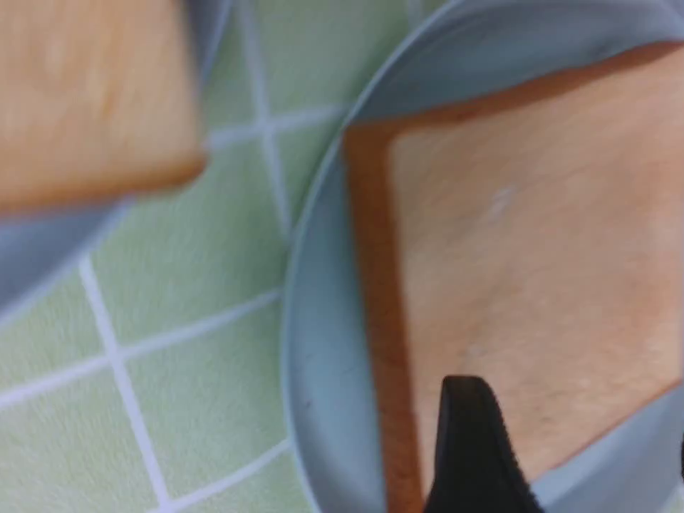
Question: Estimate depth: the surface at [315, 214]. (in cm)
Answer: I'd estimate 15.6 centimeters.

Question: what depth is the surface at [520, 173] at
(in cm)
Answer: 16.6 centimeters, roughly.

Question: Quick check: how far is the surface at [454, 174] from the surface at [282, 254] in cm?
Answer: About 4.6 centimeters, straight-line.

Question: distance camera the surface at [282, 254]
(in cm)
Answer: That's 15.9 centimeters.

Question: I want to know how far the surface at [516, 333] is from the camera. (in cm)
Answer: That's 17.4 centimeters.

